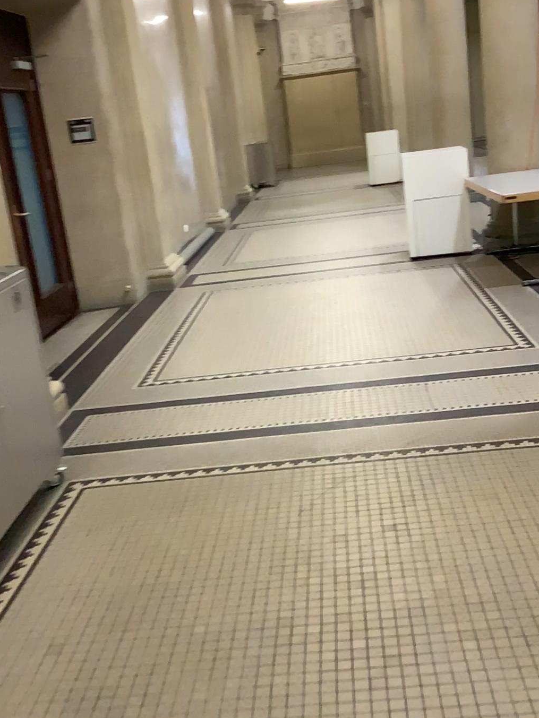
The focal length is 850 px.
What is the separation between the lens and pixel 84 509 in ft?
11.9

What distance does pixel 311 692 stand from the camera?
2.32 m

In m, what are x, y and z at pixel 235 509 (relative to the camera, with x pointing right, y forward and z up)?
(-0.13, 3.43, -0.60)

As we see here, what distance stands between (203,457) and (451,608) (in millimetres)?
1659

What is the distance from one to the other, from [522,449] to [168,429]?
1.77 m

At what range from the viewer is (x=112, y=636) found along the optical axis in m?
2.69

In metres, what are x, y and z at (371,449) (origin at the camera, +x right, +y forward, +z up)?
(0.46, 3.82, -0.40)

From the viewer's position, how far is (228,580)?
2.91 m

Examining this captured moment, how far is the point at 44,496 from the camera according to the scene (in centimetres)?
376

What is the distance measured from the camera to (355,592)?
2.74 metres

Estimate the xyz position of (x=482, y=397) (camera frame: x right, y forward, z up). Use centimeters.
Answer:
(107, 425, -19)

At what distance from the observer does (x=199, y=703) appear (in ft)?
7.65

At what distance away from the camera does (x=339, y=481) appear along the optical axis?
356cm

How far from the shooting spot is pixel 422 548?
9.65 feet
